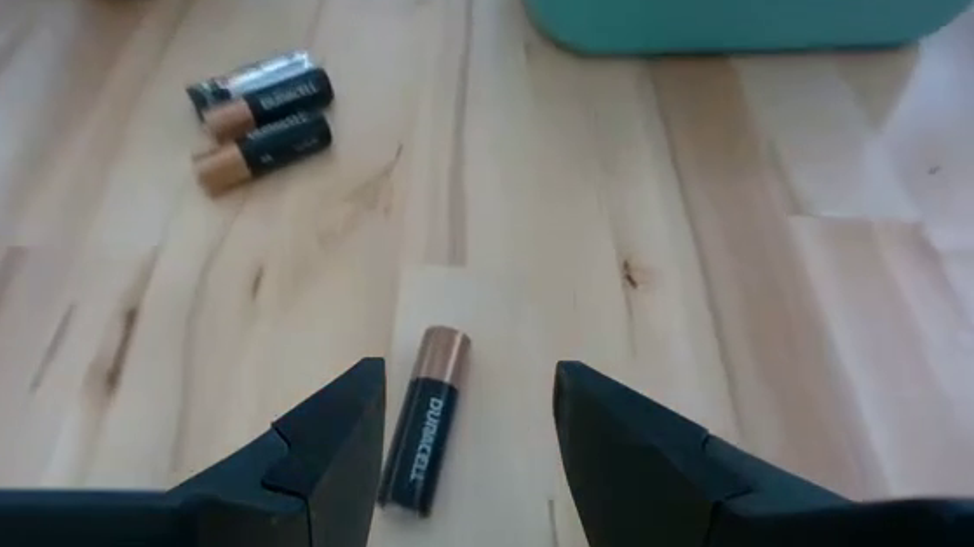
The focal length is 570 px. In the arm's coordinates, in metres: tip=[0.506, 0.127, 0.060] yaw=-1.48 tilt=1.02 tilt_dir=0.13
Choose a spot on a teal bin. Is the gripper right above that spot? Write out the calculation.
Teal bin: at (603, 11)
Going straight down, the gripper lands at: (475, 472)
Gap right in the image ≈ 0.059 m
Gap up in the image ≈ 0.162 m
Image right, in the arm's axes = (cos(yaw), sin(yaw)) = (cos(-1.48), sin(-1.48)) = (0.091, -0.996)
Image up, in the arm's axes = (-sin(yaw), cos(yaw)) = (0.996, 0.091)
Move = gap right * image right + gap up * image up = 0.059 * (0.091, -0.996) + 0.162 * (0.996, 0.091) = (0.167, -0.044) m
Target = tip + move = (0.506, 0.127) + (0.167, -0.044) = (0.673, 0.083) m
Length of the move = sqrt(0.167^2 + (-0.044)^2) = 0.173 m
Lined up (within 0.02 m)? 0.173 >= 0.02, so no
